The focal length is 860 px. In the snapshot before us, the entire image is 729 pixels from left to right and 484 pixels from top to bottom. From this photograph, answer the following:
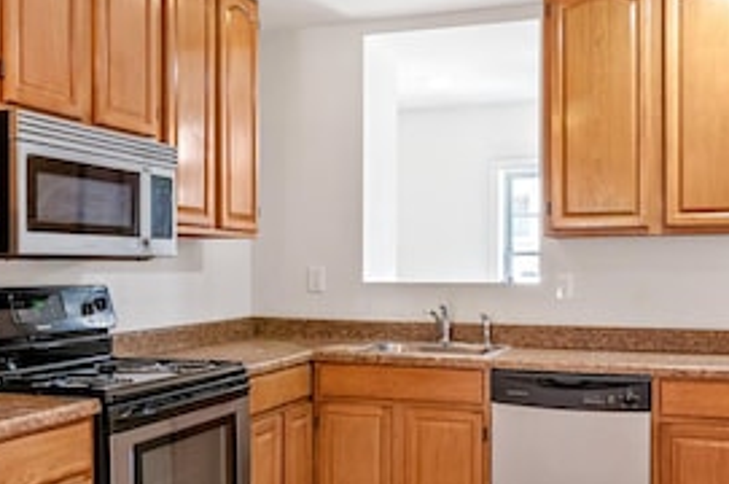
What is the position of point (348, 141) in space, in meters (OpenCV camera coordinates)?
(-0.08, -0.49, 4.28)

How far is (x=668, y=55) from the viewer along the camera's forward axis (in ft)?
11.2

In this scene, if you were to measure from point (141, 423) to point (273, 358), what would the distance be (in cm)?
96

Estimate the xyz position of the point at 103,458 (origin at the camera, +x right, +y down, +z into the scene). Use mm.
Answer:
(-707, 592, 2314)

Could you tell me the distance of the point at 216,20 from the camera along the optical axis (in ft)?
11.7

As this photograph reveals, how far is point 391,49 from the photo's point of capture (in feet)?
14.7

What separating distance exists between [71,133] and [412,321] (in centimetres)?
198

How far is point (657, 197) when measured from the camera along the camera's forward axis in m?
3.44

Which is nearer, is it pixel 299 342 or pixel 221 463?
pixel 221 463

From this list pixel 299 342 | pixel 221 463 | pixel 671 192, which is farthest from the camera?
pixel 299 342

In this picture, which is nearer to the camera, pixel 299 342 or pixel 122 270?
pixel 122 270

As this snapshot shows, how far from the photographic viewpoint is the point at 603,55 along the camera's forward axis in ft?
11.6

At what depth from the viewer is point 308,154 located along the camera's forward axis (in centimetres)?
436

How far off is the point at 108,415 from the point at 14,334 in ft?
1.81

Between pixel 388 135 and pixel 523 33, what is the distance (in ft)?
2.78

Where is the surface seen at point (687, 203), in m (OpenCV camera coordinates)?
(1.29, -0.15, 3.39)

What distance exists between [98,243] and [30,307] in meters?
0.32

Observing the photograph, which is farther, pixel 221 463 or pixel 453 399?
pixel 453 399

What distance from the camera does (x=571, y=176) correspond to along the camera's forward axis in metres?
3.58

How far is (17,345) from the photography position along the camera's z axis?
2.68m

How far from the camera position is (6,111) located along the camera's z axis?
7.96ft

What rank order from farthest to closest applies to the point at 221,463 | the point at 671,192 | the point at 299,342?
1. the point at 299,342
2. the point at 671,192
3. the point at 221,463

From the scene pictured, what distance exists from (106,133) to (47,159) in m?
0.29
